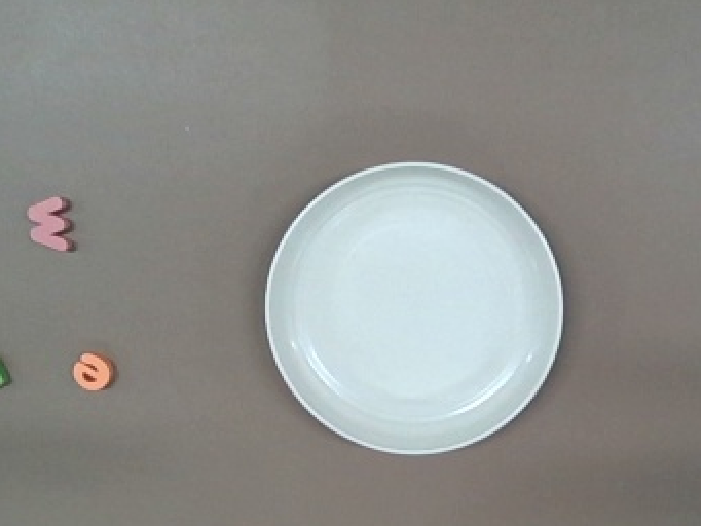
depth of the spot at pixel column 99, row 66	56 centimeters
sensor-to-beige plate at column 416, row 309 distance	55 centimeters
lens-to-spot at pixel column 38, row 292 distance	58 centimeters
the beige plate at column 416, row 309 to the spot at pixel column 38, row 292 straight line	26 centimeters
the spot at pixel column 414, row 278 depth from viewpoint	55 centimeters
